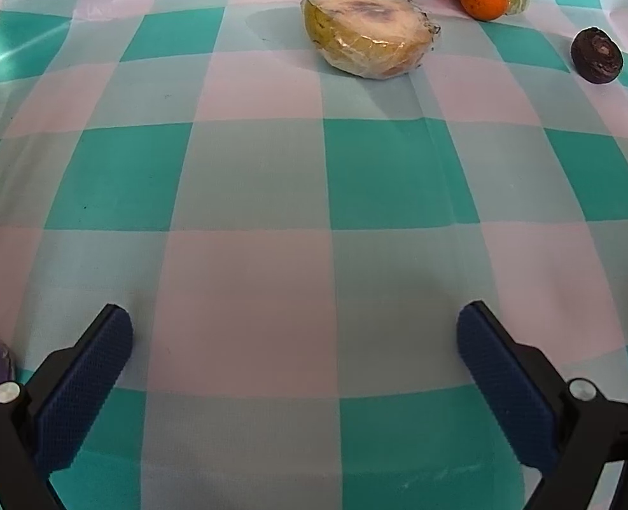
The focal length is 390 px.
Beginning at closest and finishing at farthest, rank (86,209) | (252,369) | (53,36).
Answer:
(252,369)
(86,209)
(53,36)

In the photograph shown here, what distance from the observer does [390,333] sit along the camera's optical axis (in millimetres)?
120

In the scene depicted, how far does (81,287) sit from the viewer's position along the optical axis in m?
0.122

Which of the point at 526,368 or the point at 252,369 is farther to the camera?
the point at 252,369

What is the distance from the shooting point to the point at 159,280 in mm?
125

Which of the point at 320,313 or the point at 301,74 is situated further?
the point at 301,74

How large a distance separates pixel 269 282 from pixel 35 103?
0.573 ft

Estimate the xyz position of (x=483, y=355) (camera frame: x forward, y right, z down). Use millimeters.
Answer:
(99, 46, 29)

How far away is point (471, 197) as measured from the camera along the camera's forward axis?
146mm

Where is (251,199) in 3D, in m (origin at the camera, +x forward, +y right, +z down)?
(0.142, -0.023, -0.020)

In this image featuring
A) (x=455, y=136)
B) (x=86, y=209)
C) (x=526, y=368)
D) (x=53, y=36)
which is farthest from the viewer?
(x=53, y=36)

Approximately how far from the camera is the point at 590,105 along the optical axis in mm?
184

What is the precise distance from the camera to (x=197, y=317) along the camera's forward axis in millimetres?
120

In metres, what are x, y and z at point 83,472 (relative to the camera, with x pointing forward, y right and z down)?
(0.092, -0.069, 0.071)

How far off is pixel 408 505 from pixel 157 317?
0.318 feet

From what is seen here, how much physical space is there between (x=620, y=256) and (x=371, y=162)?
0.121 metres

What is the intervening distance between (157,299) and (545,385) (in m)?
0.114

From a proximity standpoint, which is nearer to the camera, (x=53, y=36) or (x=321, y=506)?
(x=321, y=506)

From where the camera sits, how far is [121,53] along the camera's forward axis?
19.0 cm

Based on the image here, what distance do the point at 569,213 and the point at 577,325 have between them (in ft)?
0.169

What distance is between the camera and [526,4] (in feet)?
0.762

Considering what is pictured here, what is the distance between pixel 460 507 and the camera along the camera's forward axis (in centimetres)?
9.3

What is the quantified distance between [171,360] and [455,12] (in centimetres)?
27.3
